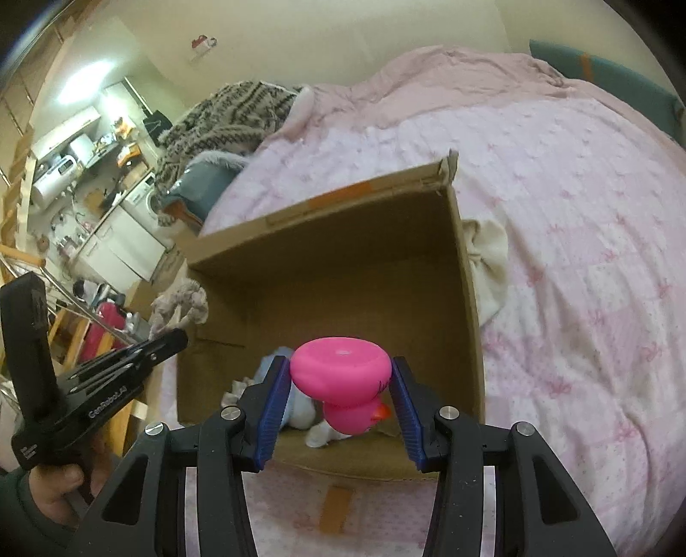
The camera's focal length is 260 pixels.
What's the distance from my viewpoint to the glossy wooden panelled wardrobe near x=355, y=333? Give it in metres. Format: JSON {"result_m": null}
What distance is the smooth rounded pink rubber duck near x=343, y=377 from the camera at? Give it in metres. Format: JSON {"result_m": 0.100}
